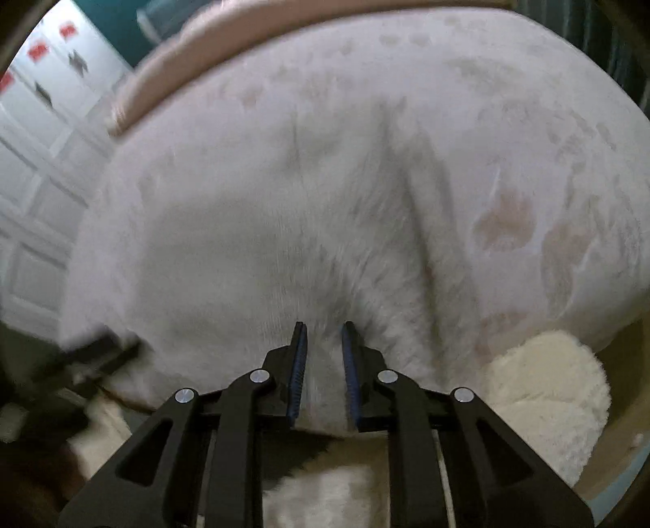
**Question:** What's the distance to the point at (229, 94) from the camera position?
Options: 181.8 centimetres | 84.9 centimetres | 18.5 centimetres | 39.6 centimetres
**Answer:** 39.6 centimetres

**Question:** Could you estimate how far the point at (306, 439) is from the camera?
Options: 31.1 centimetres | 7.9 centimetres | 15.7 centimetres
**Answer:** 15.7 centimetres

**Question:** Which one is less deep in the scene, the point at (508, 377) or the point at (343, 64)?
Options: the point at (508, 377) | the point at (343, 64)
**Answer:** the point at (508, 377)

**Question:** Length of the straight line joining the point at (508, 377) and the point at (229, 94)?
Options: 122.7 centimetres | 42.4 centimetres | 86.1 centimetres | 60.4 centimetres
**Answer:** 60.4 centimetres

**Question:** From the camera's point of view, is the point at (496, 333) more than 6 centimetres away?
Options: Yes | No
**Answer:** Yes

